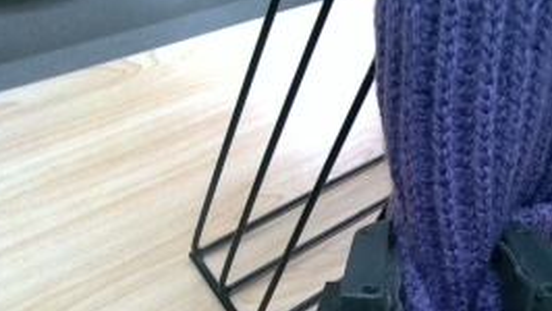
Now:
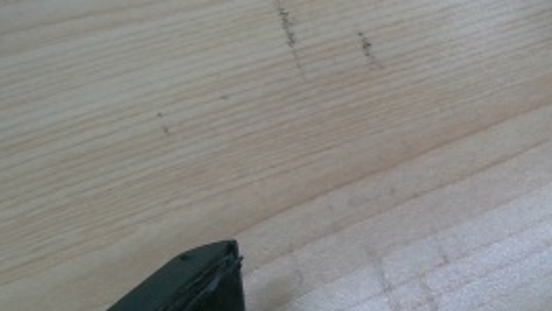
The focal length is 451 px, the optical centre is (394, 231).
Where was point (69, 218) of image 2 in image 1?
out of view
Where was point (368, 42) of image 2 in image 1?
out of view
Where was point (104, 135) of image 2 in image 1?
out of view
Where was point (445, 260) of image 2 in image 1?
out of view
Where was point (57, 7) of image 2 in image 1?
out of view
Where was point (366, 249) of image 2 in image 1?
out of view
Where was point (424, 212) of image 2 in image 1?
out of view
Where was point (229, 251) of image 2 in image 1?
on the gripper
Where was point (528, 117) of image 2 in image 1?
out of view
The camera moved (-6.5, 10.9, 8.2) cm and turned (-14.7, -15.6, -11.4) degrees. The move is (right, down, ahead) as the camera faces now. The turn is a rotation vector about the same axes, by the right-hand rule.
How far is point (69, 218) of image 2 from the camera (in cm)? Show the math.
In image 1: out of view, so can't triangulate
Estimated depth ≈ 12.0 cm
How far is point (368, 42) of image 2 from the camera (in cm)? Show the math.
In image 1: out of view, so can't triangulate
Estimated depth ≈ 13.8 cm
